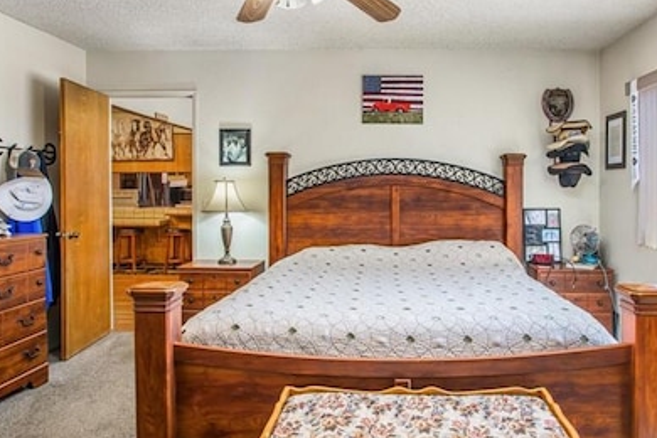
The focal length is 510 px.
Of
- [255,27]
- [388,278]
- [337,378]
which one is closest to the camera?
[337,378]

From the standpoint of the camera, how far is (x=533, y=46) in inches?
157

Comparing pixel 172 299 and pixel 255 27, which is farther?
pixel 255 27

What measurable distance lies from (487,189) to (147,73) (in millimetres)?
3072

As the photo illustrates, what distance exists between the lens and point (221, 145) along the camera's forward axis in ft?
14.5

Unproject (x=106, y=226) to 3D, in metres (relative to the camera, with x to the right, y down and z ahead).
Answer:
(-1.92, 0.06, 4.61)

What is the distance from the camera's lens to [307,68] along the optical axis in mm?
4283

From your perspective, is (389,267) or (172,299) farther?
(389,267)

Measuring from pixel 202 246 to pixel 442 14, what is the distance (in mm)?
2701

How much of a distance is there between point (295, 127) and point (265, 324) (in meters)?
2.45

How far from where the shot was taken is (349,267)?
3520 millimetres

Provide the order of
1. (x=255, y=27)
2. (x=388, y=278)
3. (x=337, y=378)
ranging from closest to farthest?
(x=337, y=378), (x=388, y=278), (x=255, y=27)

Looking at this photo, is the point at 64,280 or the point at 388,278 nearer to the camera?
the point at 388,278

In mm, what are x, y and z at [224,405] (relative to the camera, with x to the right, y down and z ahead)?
(-408, 745, 2095)

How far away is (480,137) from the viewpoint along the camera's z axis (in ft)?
13.6

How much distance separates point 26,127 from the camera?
399 centimetres

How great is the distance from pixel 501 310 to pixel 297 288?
111cm

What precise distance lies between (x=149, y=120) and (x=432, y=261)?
5.51 m

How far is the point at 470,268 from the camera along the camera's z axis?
134 inches

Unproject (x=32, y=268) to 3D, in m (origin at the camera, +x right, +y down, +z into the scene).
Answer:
(-1.88, 0.31, 3.42)

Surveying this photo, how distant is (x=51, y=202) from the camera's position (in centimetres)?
397

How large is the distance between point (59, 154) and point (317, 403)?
3.32 m

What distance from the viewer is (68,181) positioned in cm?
402
